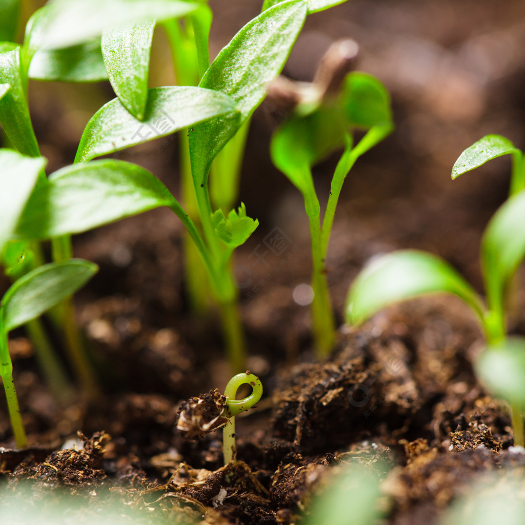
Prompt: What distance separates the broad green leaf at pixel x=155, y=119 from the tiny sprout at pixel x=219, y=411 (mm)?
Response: The distance is about 25 mm.

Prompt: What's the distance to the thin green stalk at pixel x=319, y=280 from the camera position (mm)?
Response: The thin green stalk at pixel x=319, y=280 sits about 71 mm away.

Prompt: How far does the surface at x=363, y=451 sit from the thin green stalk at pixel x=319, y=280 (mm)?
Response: Somewhere around 17 mm.

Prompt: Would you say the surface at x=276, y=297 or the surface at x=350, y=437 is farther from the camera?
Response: Farther: the surface at x=276, y=297

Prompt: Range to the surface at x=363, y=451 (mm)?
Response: Roughly 64 mm.

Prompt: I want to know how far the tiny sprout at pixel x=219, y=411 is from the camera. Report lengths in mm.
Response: 59 mm from the camera.

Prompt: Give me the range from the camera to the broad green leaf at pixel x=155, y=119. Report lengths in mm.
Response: Roughly 56 mm from the viewpoint.

